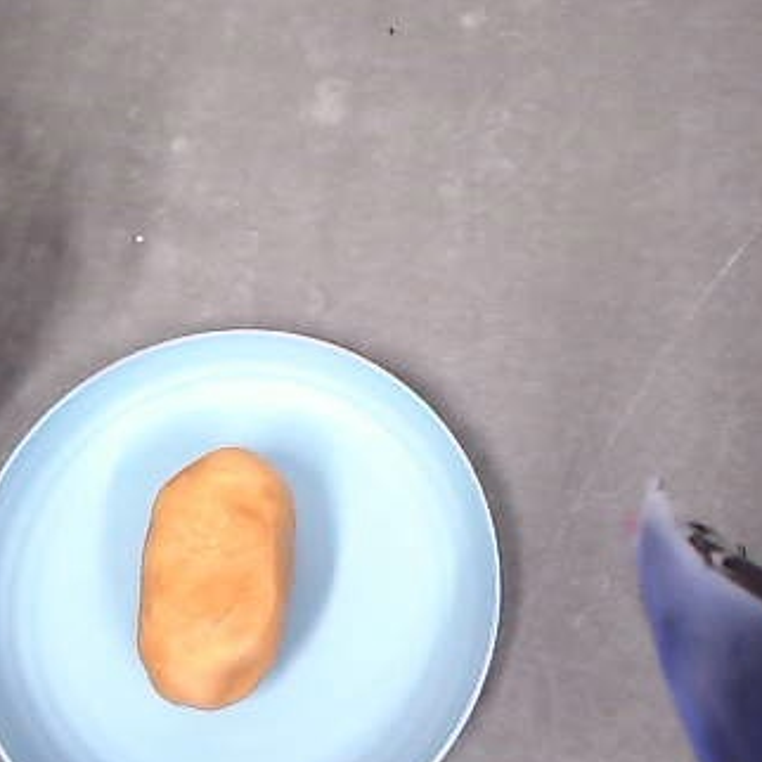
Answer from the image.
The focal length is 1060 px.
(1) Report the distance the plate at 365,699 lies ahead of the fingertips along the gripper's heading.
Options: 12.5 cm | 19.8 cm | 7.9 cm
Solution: 19.8 cm
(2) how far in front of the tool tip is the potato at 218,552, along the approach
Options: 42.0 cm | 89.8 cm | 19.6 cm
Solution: 19.6 cm
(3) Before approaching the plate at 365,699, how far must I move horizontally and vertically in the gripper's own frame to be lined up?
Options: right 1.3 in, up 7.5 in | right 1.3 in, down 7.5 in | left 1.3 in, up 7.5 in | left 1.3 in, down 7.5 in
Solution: right 1.3 in, down 7.5 in
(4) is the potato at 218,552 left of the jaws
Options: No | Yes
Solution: Yes
